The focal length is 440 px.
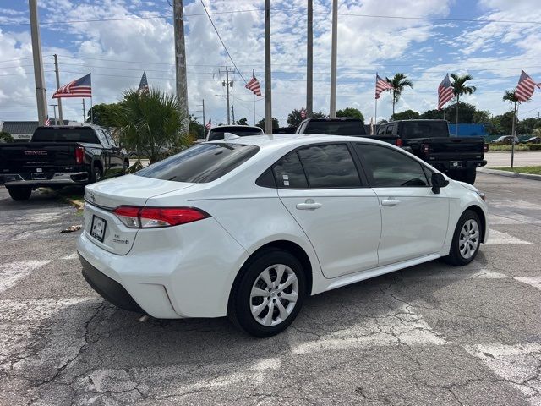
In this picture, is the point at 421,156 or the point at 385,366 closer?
the point at 385,366

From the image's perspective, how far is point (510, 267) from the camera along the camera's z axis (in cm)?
527

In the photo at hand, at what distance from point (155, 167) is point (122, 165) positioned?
10156 millimetres

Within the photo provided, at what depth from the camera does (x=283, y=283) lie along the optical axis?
350 cm

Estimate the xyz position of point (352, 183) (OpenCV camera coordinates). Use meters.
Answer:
(0.75, -0.18, 4.01)

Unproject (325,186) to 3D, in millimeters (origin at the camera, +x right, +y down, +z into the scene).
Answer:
(472, -143, 3801)

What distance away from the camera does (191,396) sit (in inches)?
109

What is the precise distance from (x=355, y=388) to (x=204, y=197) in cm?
164

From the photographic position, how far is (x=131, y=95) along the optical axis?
1183cm

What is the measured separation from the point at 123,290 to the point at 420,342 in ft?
7.48

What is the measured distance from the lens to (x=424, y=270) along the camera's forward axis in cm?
517

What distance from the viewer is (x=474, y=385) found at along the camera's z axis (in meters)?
2.87

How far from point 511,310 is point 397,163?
1.73 m

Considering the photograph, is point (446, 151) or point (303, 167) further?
point (446, 151)

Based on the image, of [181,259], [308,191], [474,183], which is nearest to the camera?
[181,259]

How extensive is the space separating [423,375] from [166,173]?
8.35 feet

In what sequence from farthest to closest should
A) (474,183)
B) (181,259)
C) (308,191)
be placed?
(474,183) > (308,191) > (181,259)

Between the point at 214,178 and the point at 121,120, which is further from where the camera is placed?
the point at 121,120

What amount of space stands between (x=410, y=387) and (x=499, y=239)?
15.1ft

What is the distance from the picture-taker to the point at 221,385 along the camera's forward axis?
2.88m

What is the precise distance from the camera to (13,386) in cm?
285

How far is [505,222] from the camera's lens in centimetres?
798

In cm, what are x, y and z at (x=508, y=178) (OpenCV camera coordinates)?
(903, -95, 1666)
